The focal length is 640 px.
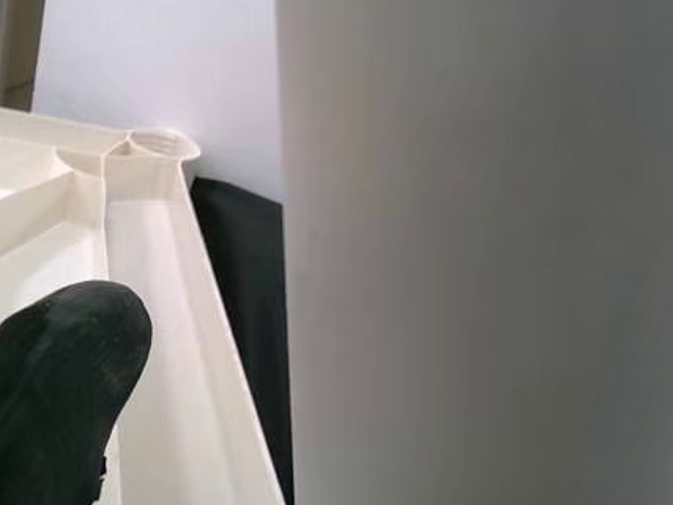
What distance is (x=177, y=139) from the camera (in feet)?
1.575

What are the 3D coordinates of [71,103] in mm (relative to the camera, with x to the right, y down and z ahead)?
(-203, -114, 472)

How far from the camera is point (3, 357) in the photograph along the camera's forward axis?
6.8cm

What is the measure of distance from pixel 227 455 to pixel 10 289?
14.7 cm

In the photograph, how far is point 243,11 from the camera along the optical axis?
1.497ft

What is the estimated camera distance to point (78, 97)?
0.471 meters

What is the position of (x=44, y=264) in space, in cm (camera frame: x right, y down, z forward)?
(-16.7, 0.7, 35.2)

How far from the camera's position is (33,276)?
1.095 feet

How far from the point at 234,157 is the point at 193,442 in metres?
0.268

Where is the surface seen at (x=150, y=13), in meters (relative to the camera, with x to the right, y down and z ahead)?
(-0.137, -0.176, 0.457)

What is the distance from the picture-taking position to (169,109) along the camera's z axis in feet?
1.555

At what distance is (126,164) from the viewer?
48.2cm

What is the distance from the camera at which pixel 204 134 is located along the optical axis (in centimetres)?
47.9

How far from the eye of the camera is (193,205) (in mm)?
487
